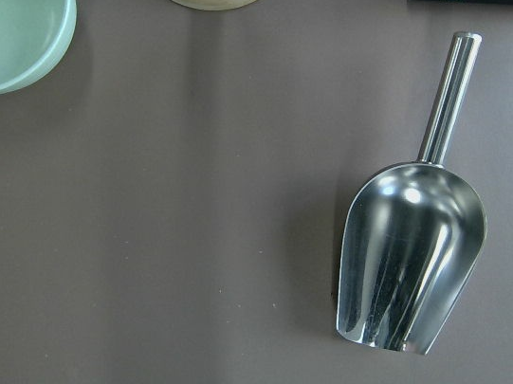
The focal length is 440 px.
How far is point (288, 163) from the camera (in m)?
0.350
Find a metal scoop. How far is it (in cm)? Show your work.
Position in the image: (411, 261)
Opposite edges: (376, 173), (484, 213)
Size in the image = √((484 − 376)² + (213 − 173)²) = 115 px
Real size ≈ 7.8 cm
Distance = focal length × real size / size in the image = 440 × 7.8 / 115 = 29.8 cm
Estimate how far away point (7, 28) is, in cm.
34.8
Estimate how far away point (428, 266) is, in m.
0.320
